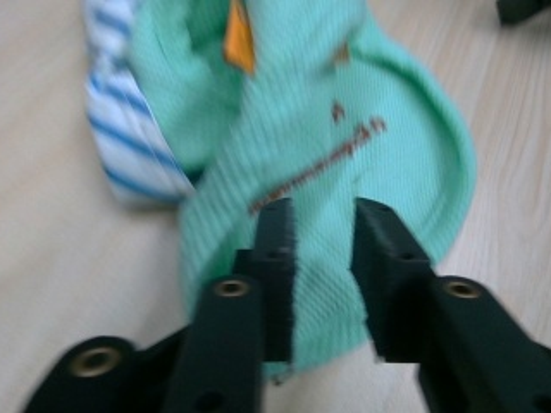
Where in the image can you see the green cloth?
(331, 129)

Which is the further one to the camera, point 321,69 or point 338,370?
point 338,370

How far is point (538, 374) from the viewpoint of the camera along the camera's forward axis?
0.162ft

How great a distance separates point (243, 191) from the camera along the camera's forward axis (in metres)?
0.102

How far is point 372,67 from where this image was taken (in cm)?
18.4

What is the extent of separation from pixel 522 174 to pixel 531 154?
0.015 m

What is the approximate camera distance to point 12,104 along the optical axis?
0.162 m

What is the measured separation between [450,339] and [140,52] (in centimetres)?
14.2

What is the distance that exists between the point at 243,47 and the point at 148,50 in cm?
5.8

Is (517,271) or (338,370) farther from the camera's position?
(517,271)

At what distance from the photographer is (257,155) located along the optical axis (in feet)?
0.330

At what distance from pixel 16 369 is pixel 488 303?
0.138 m

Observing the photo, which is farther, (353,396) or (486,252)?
(486,252)

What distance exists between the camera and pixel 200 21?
0.156 metres

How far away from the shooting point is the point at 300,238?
0.436 ft

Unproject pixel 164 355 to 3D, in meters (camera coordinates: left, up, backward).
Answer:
(0.019, -0.025, -0.064)

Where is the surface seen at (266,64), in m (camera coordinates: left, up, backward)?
(0.002, 0.039, -0.102)

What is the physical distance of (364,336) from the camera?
0.122 metres
